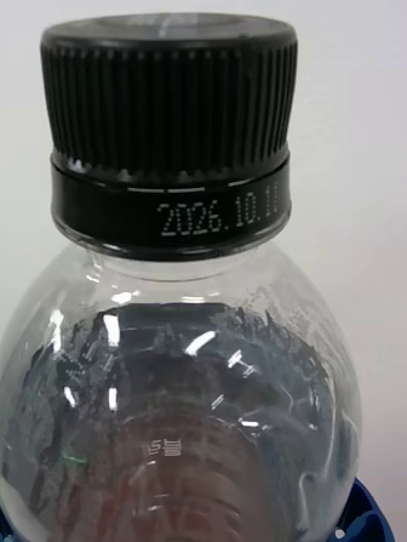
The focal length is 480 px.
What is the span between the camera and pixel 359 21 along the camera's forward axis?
229mm

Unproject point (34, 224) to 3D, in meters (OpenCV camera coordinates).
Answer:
(-0.104, -0.028, 0.290)

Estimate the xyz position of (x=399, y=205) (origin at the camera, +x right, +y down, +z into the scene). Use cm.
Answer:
(9.5, -3.2, 24.2)

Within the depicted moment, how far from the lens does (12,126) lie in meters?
0.279

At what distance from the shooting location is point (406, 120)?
231 millimetres

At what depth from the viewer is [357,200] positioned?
250 millimetres

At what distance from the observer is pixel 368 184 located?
9.70 inches

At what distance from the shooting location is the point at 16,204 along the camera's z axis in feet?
0.954

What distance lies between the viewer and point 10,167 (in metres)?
0.285

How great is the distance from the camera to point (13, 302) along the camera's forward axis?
12.36 inches

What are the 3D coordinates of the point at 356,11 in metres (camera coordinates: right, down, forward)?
(0.069, -0.117, 0.228)

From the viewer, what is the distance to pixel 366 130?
9.47 inches
